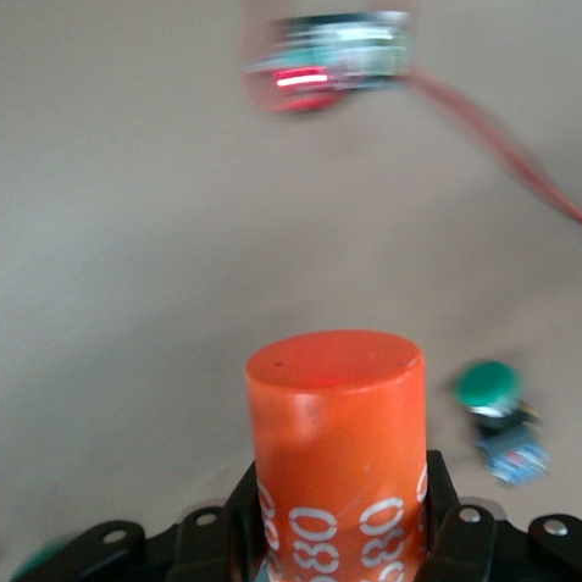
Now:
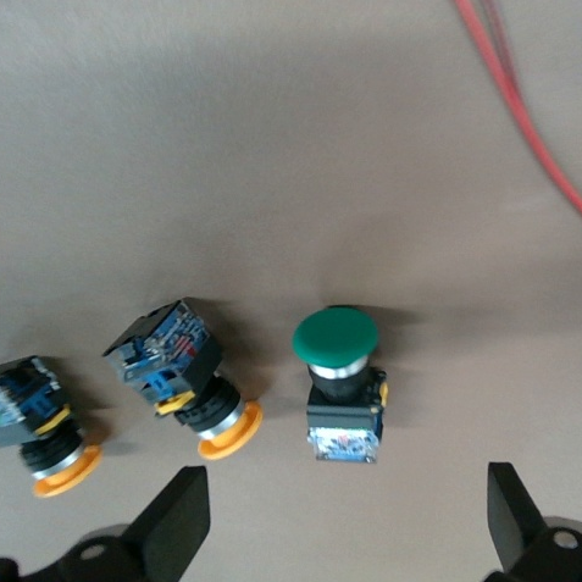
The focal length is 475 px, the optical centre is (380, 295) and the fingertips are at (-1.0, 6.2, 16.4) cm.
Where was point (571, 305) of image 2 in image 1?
out of view
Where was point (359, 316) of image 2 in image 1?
[496, 364]
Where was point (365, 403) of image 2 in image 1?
[518, 421]
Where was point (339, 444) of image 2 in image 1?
[516, 466]
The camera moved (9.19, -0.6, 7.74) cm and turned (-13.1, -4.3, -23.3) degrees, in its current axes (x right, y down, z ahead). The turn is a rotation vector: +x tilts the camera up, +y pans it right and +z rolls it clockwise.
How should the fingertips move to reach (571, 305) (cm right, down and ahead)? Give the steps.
In image 1: out of view, so can't triangulate
Estimated depth ≈ 21.7 cm
Right of the camera = (x − centre x) × depth ÷ focal length = (571 − 380) × 21.7 ÷ 475 = 8.7 cm
Down from the camera = (y − centre y) × depth ÷ focal length = (305 − 295) × 21.7 ÷ 475 = 0.5 cm
Offset = (right, down, depth) − fingertips = (8.7, 0.5, 21.7) − (-1.0, 6.2, 16.4) = (9.7, -5.7, 5.3) cm
If I closed now, would that point be between the fingertips? no
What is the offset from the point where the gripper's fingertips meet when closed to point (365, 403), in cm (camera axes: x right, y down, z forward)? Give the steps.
In image 1: (518, 421)
Lens distortion: small
Corrected for the turn = (518, 421) rotated by (13.1, 4.3, 23.3) degrees = (511, 363)
Shift in x = 511 − 365 = 146 px
Pixels from centre = 511 − 380 = 131 px
Depth = (focal length × move right − pixels from centre × move ahead) ÷ shift = (475 × 9.19 − 131 × 7.74) ÷ 146 = (4365.25 − 1013.94) ÷ 146 = 3351.31 ÷ 146 = 23.0 cm
Right of the camera = (x − centre x) × depth ÷ focal length = (365 − 380) × 23.0 ÷ 475 = -0.7 cm
Down from the camera = (y − centre y) × depth ÷ focal length = (403 − 295) × 23.0 ÷ 475 = 5.2 cm
Offset = (right, down, depth) − fingertips = (-0.7, 5.2, 23.0) − (-1.0, 6.2, 16.4) = (0.3, -1.0, 6.6) cm
If I closed now, would that point be between the fingertips? no
